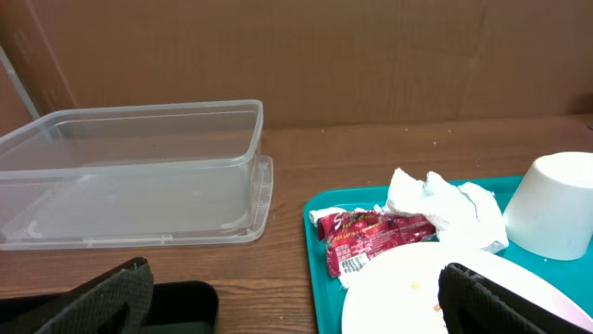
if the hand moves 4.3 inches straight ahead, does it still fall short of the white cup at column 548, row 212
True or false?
true

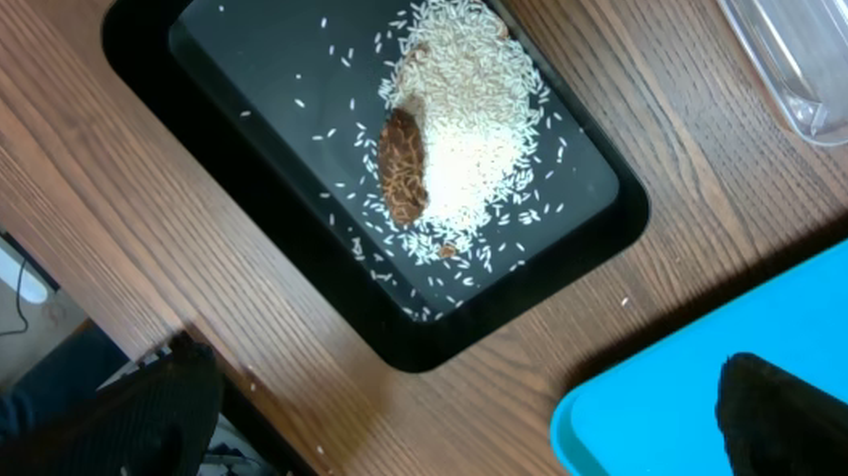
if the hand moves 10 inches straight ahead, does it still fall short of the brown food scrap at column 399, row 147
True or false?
false

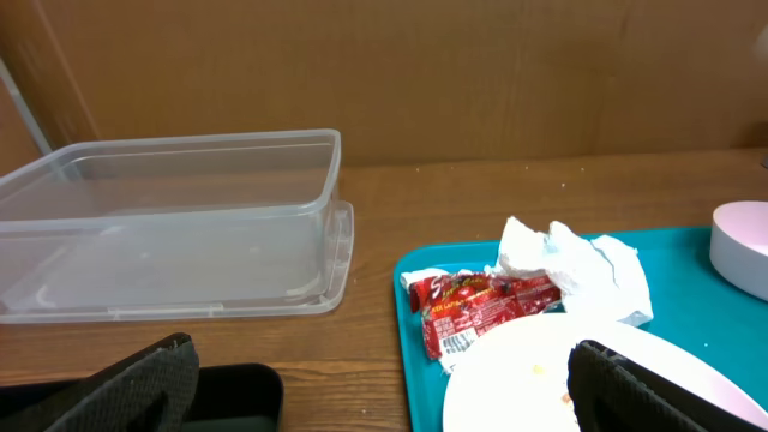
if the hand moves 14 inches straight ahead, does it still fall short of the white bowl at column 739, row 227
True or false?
false

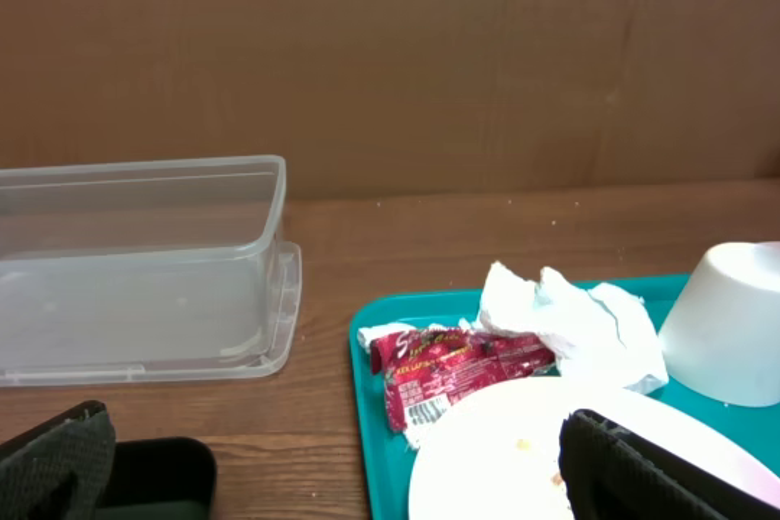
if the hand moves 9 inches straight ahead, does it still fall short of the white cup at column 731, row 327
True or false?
false

